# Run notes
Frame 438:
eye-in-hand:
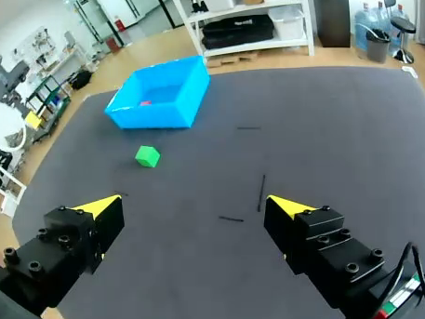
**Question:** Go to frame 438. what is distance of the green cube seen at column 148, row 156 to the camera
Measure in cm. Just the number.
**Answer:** 35.4

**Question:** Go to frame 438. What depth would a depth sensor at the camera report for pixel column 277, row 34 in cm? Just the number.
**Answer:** 149.5

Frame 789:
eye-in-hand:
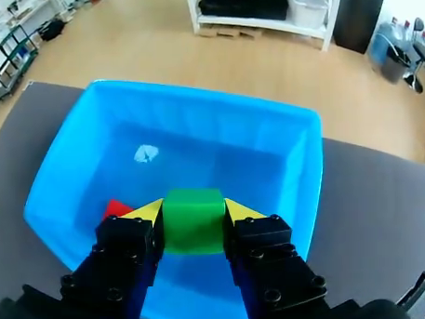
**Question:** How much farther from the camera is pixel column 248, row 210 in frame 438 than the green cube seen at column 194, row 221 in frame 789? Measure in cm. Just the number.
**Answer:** 16.8

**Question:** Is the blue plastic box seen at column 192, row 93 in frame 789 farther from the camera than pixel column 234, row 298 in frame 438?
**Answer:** No

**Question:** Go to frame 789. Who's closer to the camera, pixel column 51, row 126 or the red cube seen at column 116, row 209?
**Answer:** red cube seen at column 116, row 209

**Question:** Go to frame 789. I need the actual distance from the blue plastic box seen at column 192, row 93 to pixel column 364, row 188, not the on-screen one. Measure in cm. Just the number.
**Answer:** 20.3

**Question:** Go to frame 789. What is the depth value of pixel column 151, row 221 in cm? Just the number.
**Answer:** 8.4

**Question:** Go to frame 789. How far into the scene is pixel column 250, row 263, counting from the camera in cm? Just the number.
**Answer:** 6.9

